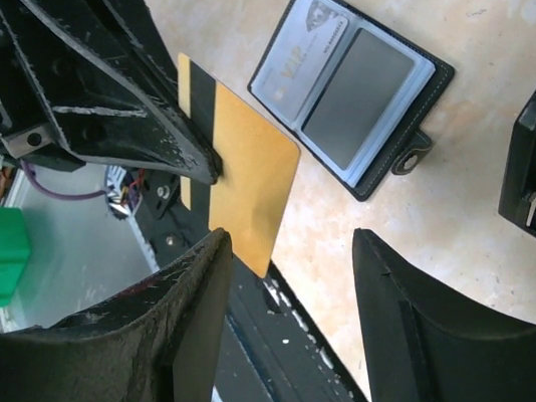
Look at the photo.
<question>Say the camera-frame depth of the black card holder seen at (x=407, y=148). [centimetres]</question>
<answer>From the lens, the black card holder is about 27.7 cm away.</answer>
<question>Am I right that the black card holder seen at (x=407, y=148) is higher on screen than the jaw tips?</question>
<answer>Yes.</answer>
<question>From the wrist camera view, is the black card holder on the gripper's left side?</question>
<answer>No.</answer>
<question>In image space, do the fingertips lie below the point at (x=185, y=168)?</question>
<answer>Yes.</answer>
